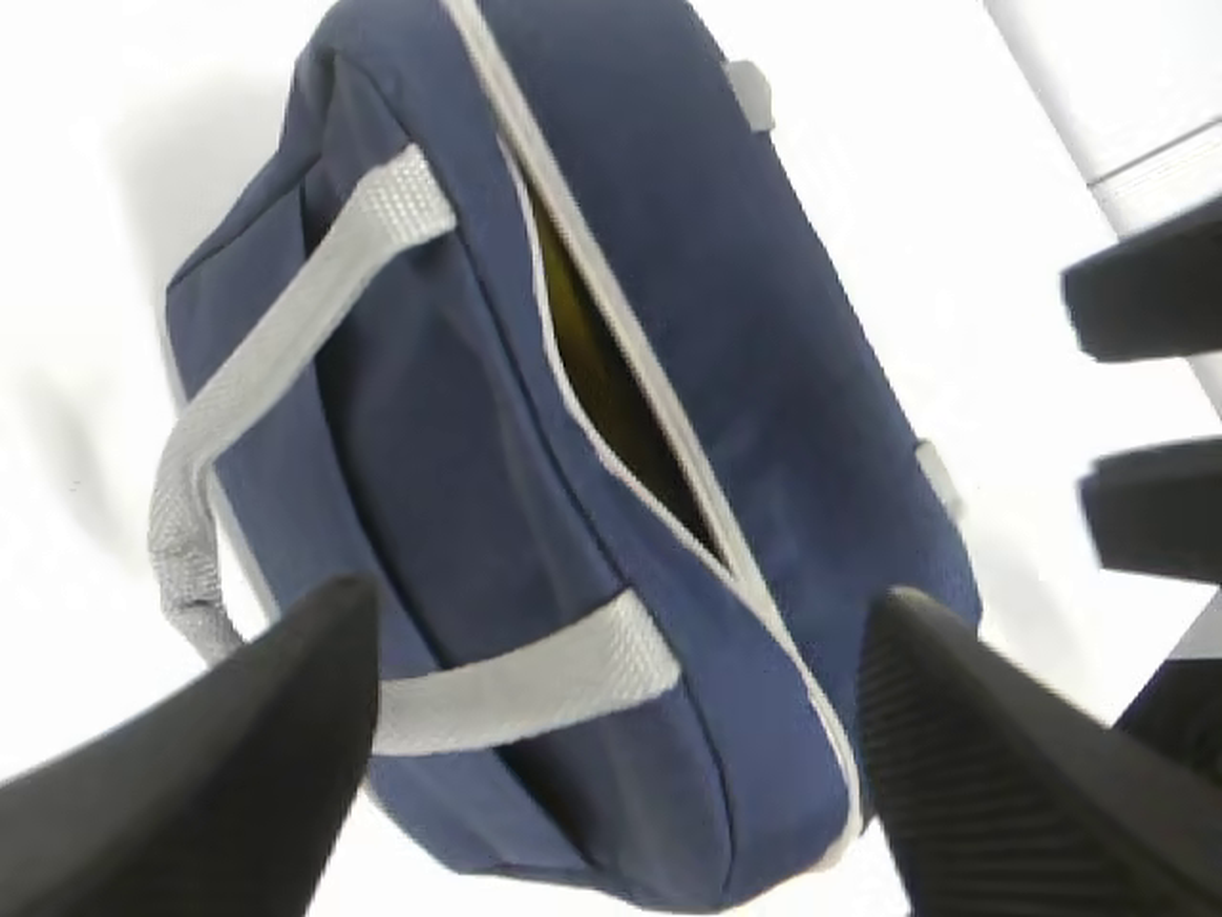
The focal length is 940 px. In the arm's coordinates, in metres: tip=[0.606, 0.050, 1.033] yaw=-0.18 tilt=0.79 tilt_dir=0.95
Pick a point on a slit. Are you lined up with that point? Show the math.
Slit: pixel (577, 342)
Going straight down, the gripper lands at: (449, 703)
Offset right in the picture ≈ 0.011 m
Offset up in the picture ≈ 0.069 m
Picture right, in the arm's axes = (cos(yaw), sin(yaw)) = (cos(-0.18), sin(-0.18)) = (0.984, -0.179)
Picture up, in the arm's axes = (-sin(yaw), cos(yaw)) = (0.179, 0.984)
Move = offset right × picture right + offset up × picture up = 0.011 × (0.984, -0.179) + 0.069 × (0.179, 0.984) = (0.023, 0.066) m
Goal = tip + move = (0.606, 0.050) + (0.023, 0.066) = (0.629, 0.116) m
Length of the move = √(0.023² + 0.066²) = 0.070 m
Lined up (within 0.02 m)? 0.070 ≥ 0.02, so no
